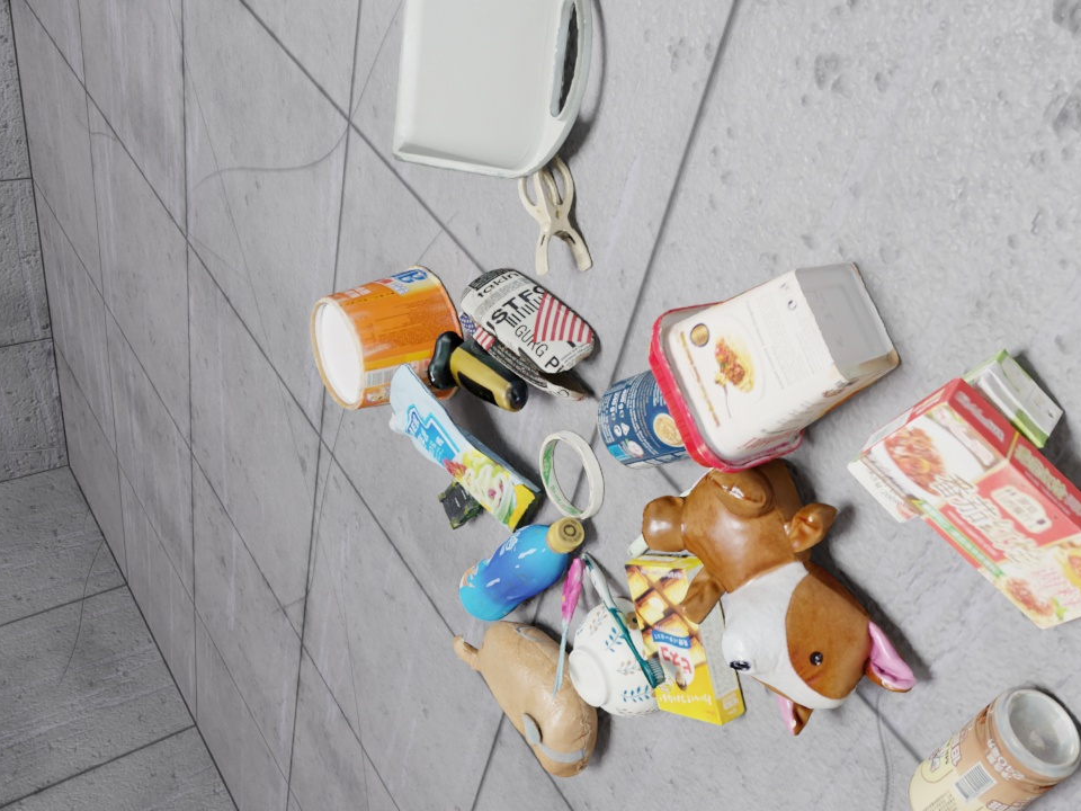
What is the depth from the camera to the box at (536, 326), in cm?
94.6
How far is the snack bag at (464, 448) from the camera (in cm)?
104.8
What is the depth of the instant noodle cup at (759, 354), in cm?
67.3
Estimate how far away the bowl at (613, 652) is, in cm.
96.4
